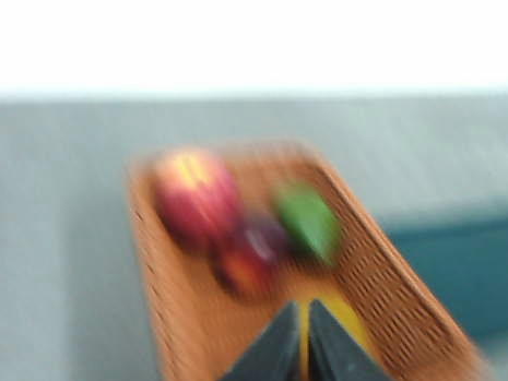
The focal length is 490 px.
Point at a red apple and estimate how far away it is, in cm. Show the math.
Pixel: (200, 209)
Endpoints: (159, 209), (236, 187)
Size in pixels = √((236 - 159)² + (209 - 187)²) = 80 px
Physical size ≈ 6.9 cm
Depth = focal length × physical size / size in pixels = 490 × 6.9 / 80 = 42.3 cm
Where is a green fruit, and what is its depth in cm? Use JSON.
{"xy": [309, 222], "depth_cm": 42.9}
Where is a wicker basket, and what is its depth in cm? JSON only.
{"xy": [204, 326], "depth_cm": 38.1}
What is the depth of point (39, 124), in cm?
62.7
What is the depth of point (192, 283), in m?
0.418
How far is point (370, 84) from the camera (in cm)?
86.5
